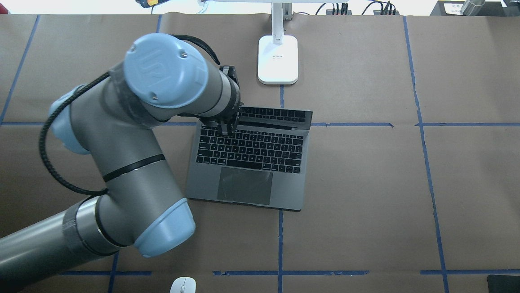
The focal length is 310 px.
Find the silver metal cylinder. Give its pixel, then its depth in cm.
(470, 7), 107.6 cm
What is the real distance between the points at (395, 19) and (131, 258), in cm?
105.0
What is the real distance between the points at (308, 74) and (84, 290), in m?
0.815
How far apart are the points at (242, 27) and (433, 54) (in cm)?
61.3
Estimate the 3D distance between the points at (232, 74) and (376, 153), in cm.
47.4
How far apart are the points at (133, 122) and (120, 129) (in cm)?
1.6
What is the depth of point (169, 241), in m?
0.373
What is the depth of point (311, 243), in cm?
78.2
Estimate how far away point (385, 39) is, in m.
1.012
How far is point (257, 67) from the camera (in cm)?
94.3
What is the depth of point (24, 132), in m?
0.877
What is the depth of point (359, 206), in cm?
81.7
